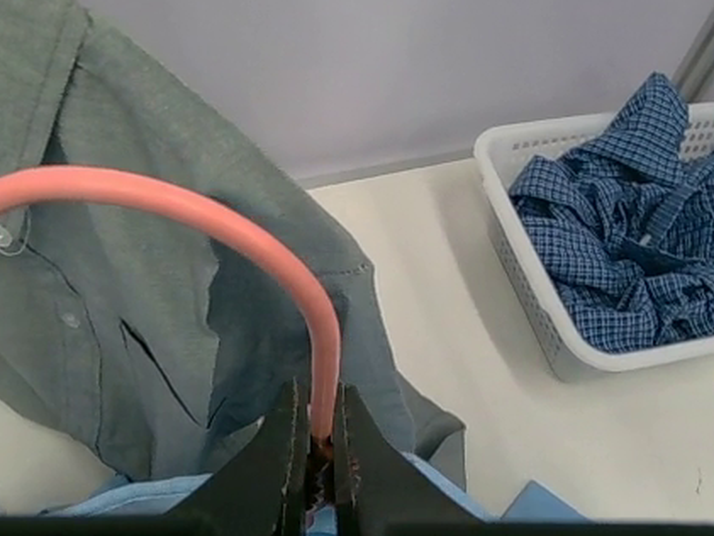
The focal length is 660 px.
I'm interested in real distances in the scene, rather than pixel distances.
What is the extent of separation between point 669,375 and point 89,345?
510 mm

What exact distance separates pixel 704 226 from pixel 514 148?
18.3 cm

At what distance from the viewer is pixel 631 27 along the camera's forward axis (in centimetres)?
72.9

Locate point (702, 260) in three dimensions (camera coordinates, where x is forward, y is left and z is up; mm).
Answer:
(571, -294, 6)

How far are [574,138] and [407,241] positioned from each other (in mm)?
190

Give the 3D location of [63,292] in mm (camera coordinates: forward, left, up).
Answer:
(366, 165, -14)

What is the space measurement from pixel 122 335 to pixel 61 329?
0.246 feet

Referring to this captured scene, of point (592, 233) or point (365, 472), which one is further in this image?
point (592, 233)

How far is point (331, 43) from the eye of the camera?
60.6cm

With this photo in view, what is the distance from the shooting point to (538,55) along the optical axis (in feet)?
2.335

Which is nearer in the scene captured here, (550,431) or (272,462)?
(272,462)

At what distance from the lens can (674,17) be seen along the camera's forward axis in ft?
2.421

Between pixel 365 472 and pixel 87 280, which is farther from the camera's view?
pixel 87 280

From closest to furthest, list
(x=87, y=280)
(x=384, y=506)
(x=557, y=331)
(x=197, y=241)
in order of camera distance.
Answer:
(x=384, y=506) → (x=197, y=241) → (x=87, y=280) → (x=557, y=331)

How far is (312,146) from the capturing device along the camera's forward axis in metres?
0.699

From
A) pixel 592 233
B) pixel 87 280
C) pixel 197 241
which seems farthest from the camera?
pixel 592 233

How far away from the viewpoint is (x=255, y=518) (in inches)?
2.96

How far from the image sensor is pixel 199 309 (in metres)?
0.270

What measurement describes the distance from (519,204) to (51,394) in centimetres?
43.1

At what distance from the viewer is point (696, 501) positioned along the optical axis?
54.7 centimetres

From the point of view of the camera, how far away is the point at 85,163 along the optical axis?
0.241m

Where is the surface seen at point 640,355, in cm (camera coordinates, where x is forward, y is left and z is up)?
(50.4, -21.5, -6.7)

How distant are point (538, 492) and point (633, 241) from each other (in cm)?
23.3
